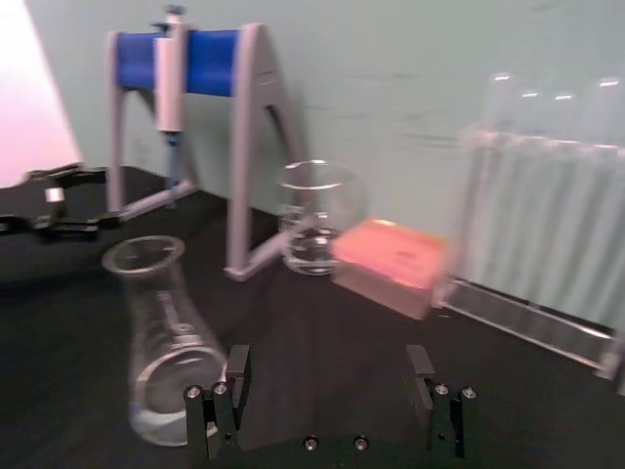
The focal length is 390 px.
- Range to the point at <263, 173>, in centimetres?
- 59.7cm
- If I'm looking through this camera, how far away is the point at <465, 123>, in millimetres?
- 379mm
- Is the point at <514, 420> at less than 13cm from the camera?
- no
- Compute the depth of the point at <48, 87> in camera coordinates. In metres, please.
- 0.960m
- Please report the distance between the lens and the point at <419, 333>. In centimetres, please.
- 37.4cm
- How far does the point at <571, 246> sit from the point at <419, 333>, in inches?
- 6.5in
